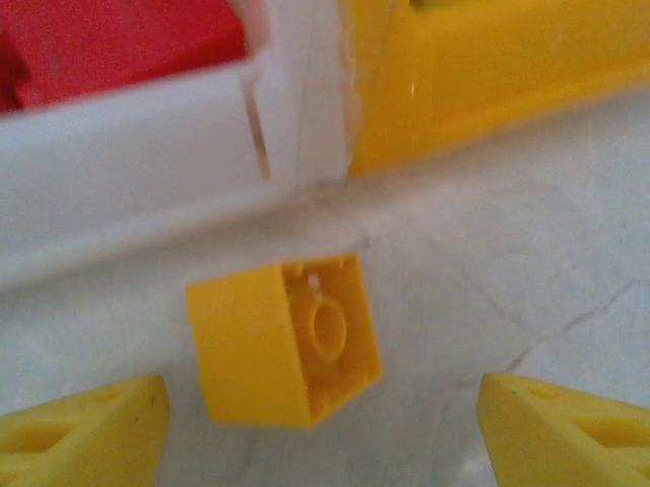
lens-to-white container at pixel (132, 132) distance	2.3 in
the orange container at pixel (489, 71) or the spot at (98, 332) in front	the orange container at pixel (489, 71)
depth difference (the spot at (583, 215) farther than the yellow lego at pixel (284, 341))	1.8 in
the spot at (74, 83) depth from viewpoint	2.7 in
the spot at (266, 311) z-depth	3.0 in
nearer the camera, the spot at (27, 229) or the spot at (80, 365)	the spot at (27, 229)
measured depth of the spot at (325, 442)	4.0 in
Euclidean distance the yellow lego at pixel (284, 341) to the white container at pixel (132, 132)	1.7 in
